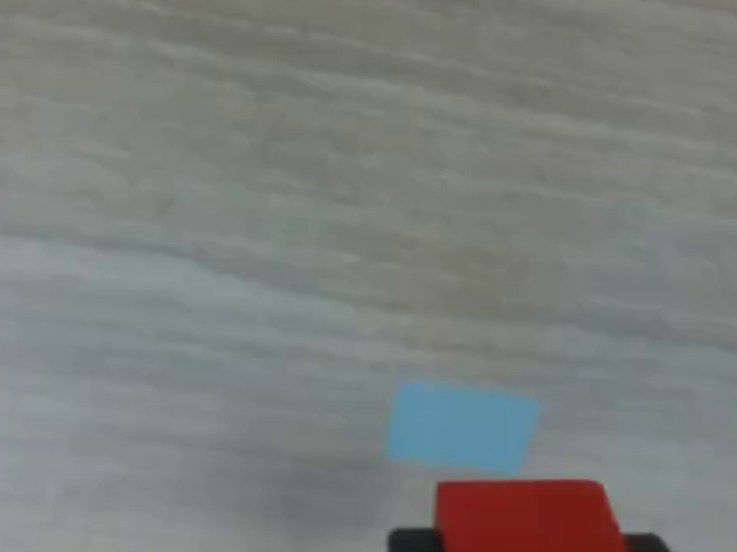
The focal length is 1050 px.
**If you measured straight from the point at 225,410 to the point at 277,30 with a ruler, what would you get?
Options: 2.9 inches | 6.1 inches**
2.9 inches

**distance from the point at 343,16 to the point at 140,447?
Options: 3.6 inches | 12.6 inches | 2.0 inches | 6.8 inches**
3.6 inches

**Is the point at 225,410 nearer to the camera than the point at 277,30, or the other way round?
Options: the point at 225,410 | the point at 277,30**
the point at 277,30

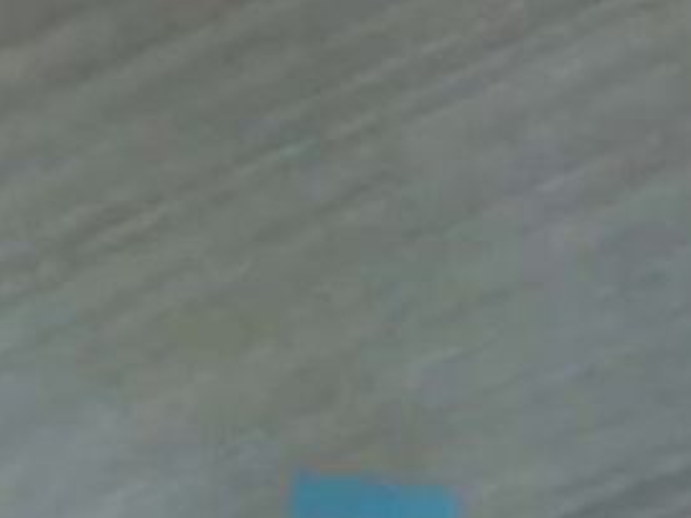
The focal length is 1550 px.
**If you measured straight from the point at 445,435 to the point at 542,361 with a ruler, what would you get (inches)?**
0.6 inches.

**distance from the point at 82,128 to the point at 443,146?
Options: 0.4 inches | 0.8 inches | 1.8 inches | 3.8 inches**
1.8 inches

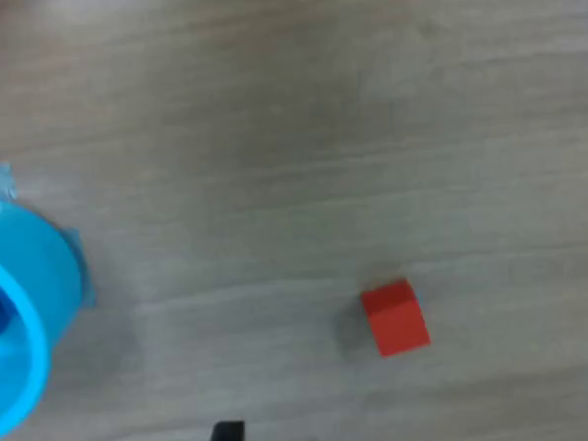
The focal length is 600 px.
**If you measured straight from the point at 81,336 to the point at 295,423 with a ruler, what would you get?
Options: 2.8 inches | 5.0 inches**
5.0 inches

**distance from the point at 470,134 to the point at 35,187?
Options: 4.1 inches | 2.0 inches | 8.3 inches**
8.3 inches

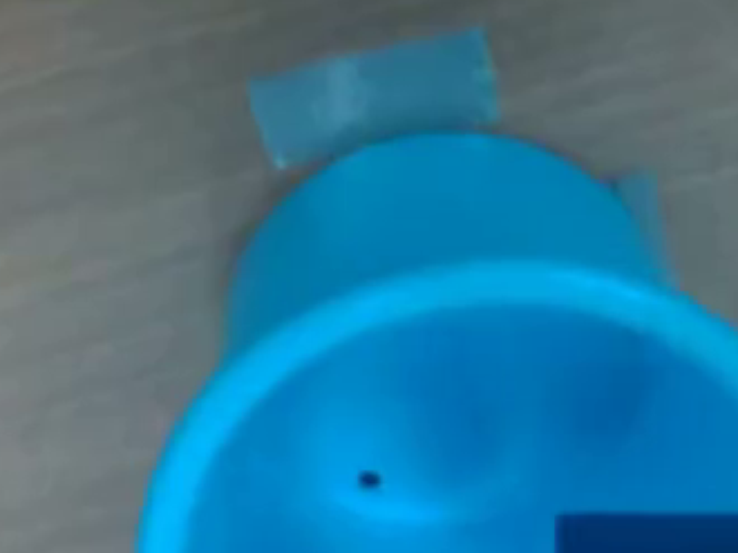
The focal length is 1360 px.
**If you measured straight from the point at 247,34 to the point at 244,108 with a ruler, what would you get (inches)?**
0.5 inches.

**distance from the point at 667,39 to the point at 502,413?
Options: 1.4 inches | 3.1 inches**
3.1 inches

